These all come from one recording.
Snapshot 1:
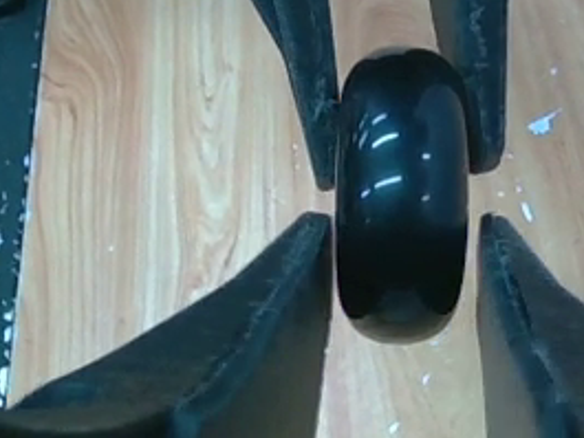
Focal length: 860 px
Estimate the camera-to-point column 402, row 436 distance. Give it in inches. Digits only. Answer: 12.6
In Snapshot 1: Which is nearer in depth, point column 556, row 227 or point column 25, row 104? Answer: point column 556, row 227
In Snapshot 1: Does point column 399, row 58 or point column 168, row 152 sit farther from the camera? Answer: point column 168, row 152
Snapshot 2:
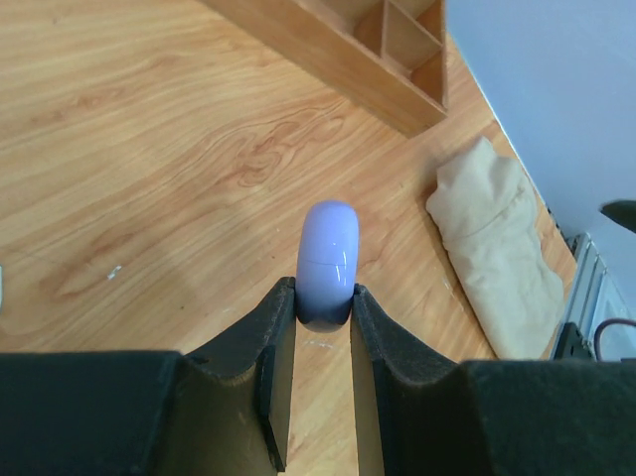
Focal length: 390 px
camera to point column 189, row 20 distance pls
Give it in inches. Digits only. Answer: 10.9
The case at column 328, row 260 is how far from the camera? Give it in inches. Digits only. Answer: 4.8
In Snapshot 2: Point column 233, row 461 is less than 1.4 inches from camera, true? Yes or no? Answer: No.
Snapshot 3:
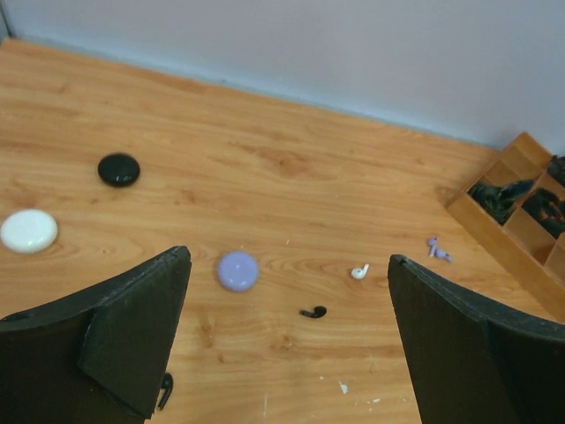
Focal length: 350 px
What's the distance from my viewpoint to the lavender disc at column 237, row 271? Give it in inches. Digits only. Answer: 16.1
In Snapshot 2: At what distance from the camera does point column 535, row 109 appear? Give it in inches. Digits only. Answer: 23.3
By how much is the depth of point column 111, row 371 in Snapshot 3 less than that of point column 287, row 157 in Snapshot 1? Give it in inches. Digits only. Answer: 11.5
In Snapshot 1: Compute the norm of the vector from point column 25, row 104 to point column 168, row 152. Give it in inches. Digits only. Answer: 3.0
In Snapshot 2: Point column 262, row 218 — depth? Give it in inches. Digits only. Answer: 10.7
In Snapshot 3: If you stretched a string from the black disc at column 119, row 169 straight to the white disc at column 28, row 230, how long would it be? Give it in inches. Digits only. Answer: 4.8
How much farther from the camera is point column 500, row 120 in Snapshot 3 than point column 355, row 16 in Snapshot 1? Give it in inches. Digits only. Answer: 13.9
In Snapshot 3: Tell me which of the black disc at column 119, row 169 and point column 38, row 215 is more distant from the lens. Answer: black disc at column 119, row 169
